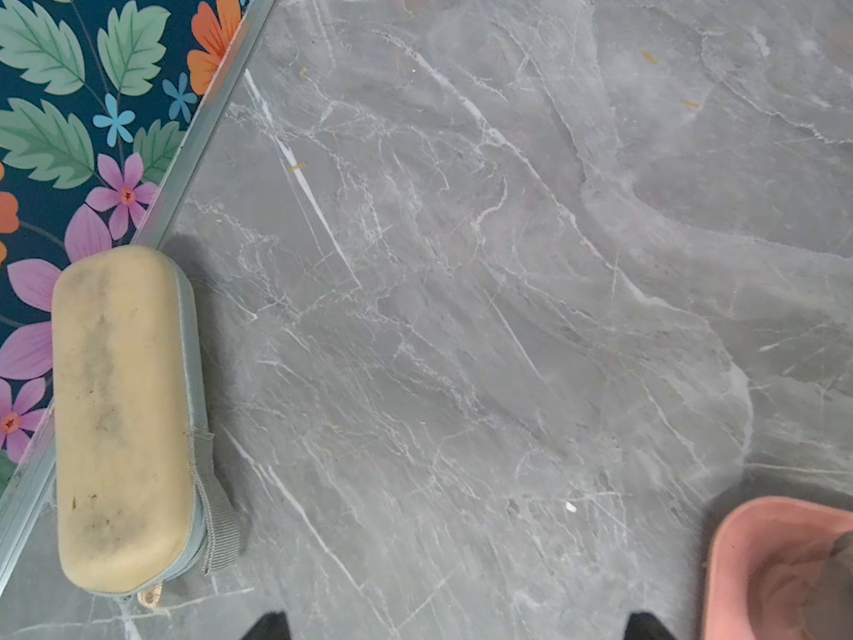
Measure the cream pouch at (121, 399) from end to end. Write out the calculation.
True size ≈ 17.4 cm
Endpoints: (95, 255), (155, 584)
Size in pixels = √((155 − 95)² + (584 − 255)²) = 334 px
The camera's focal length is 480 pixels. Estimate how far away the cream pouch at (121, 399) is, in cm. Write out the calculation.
Distance = focal length × true size ÷ size in pixels = 480 × 17.4 ÷ 334 = 25.0 cm
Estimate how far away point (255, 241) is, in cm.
32.9
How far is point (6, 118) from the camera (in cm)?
30.2
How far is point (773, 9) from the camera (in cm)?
34.5
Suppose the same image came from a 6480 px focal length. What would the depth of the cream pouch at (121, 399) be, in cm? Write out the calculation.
Distance = focal length × true size ÷ size in pixels = 6480 × 17.4 ÷ 334 = 337.6 cm
